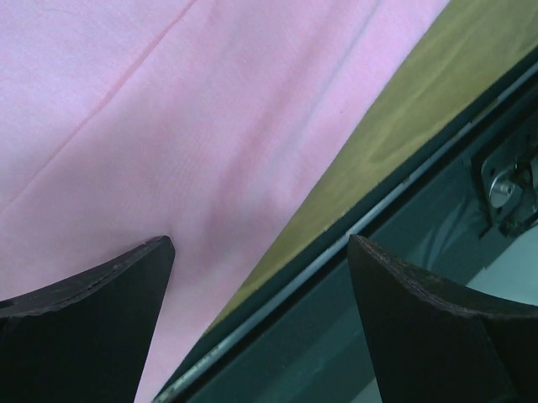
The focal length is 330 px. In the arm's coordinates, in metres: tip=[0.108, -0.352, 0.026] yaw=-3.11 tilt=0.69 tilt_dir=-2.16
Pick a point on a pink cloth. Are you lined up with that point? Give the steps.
Pink cloth: at (187, 121)
Where the gripper would land, going straight down: (244, 228)
Offset right in the image ≈ -0.023 m
Offset up in the image ≈ 0.053 m
Image right, in the arm's axes = (cos(yaw), sin(yaw)) = (cos(-3.11), sin(-3.11)) = (-1.000, -0.032)
Image up, in the arm's axes = (-sin(yaw), cos(yaw)) = (0.032, -1.000)
Move = offset right * image right + offset up * image up = -0.023 * (-1.000, -0.032) + 0.053 * (0.032, -1.000) = (0.025, -0.052) m
Goal = tip + move = (0.108, -0.352) + (0.025, -0.052) = (0.133, -0.404) m
Length of the move = sqrt(0.025^2 + (-0.052)^2) = 0.058 m
Lined up (within 0.02 m)? 0.058 >= 0.02, so no
